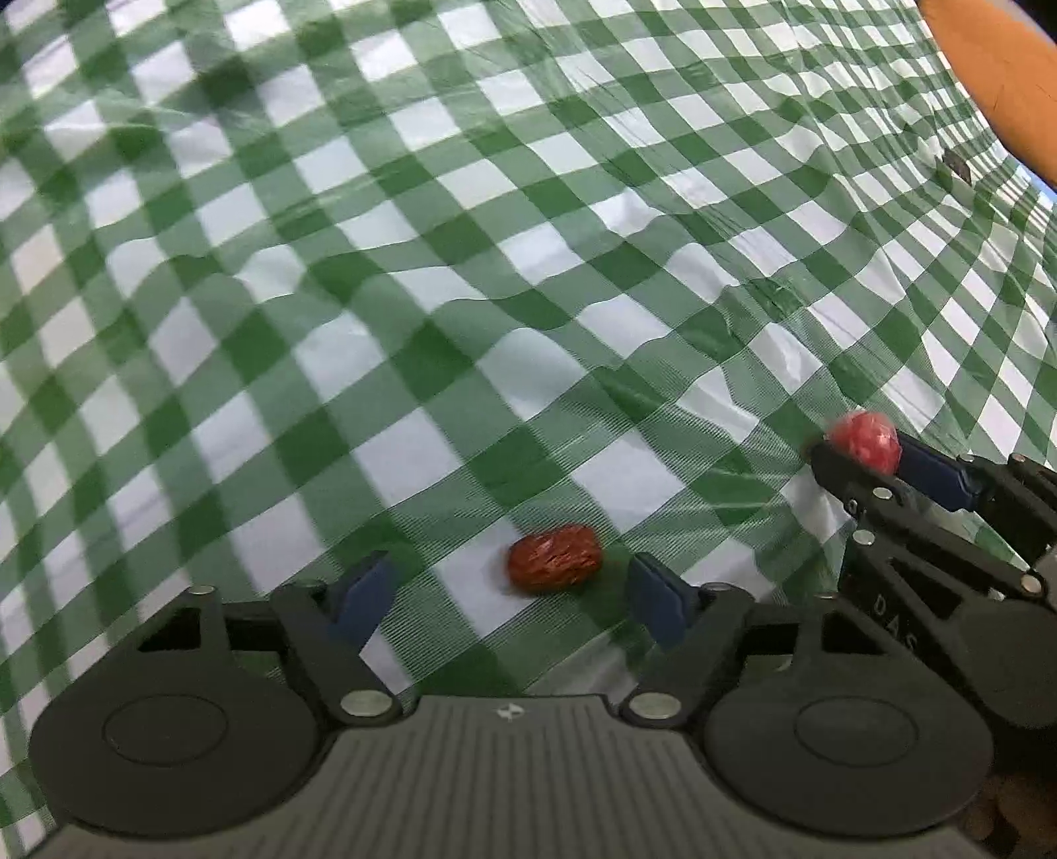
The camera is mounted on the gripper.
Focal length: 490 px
Q: Would denying that the brown date is to the right of the red fruit at pixel [867, 437] be a mistake?
A: no
Q: Would the red fruit at pixel [867, 437] have to move leftward in the picture to reach its centre?
A: yes
